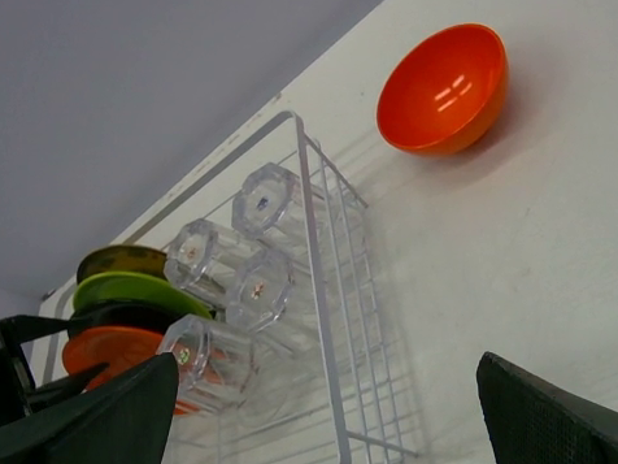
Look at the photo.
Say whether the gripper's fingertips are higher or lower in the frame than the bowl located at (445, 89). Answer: lower
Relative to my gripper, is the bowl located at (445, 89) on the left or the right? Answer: right
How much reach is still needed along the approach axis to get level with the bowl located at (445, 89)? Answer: around 32.9 cm
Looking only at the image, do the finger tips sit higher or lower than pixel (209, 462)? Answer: higher
